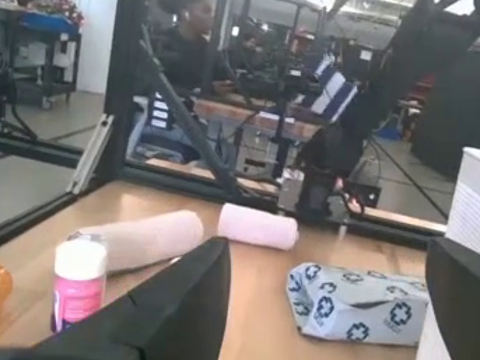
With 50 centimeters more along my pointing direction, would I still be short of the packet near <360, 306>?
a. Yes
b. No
b

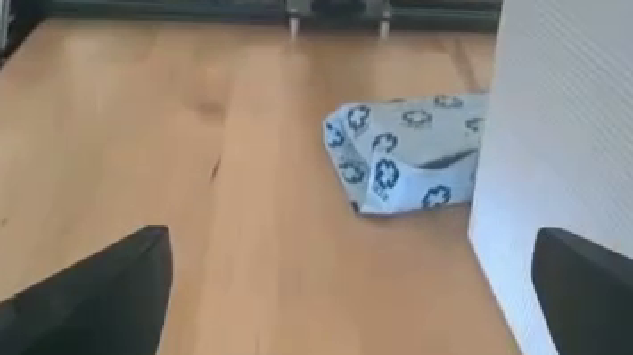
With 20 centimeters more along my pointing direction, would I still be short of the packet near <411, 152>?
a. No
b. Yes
b

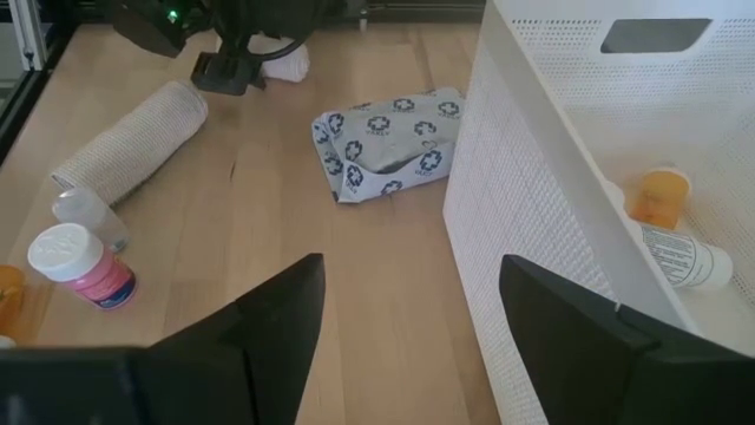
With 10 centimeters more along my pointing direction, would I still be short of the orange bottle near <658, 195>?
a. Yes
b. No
a

